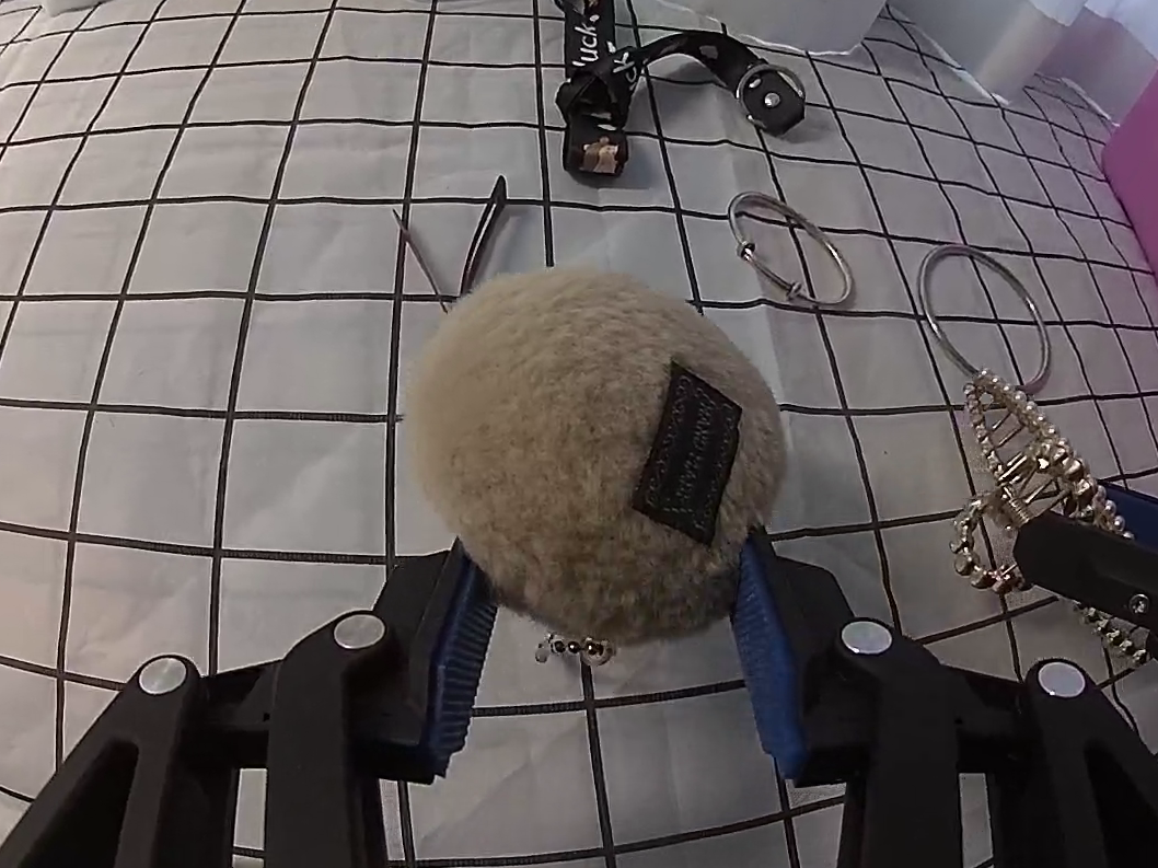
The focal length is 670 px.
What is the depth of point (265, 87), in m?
0.225
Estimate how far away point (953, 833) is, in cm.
4.4
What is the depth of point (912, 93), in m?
0.326
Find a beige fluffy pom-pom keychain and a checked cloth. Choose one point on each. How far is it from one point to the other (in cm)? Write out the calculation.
Beige fluffy pom-pom keychain: pixel (593, 449), depth ≈ 8.9 cm
Checked cloth: pixel (66, 482), depth ≈ 13.7 cm
Gap across the image ≈ 15.2 cm
Depth gap = 13.7 − 8.9 = 4.8 cm
Distance = √(gap across the image² + depth gap²) = √(15.2² + 4.8²) = 15.9 cm
